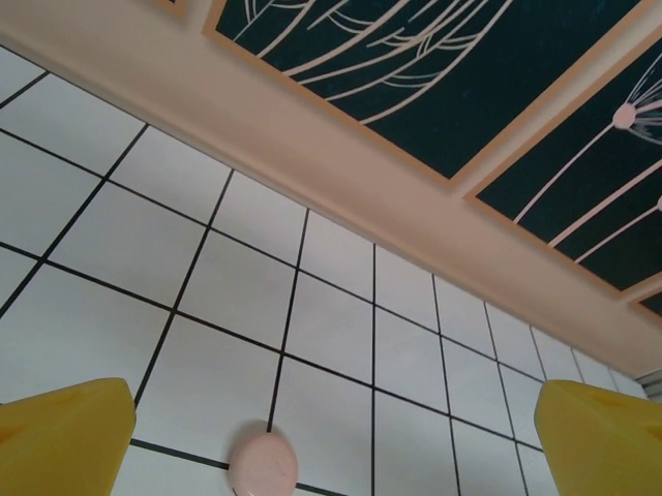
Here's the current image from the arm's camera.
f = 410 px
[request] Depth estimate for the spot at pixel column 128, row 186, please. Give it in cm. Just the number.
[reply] 37.6
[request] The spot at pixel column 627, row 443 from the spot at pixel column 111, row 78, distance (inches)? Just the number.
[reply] 20.4
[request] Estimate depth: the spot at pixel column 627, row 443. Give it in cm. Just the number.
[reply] 6.5
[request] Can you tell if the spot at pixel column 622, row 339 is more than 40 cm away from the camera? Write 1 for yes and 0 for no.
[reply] 1
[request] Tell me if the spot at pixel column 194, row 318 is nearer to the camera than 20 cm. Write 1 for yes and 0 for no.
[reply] 0
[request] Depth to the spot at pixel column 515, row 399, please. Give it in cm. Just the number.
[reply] 50.6
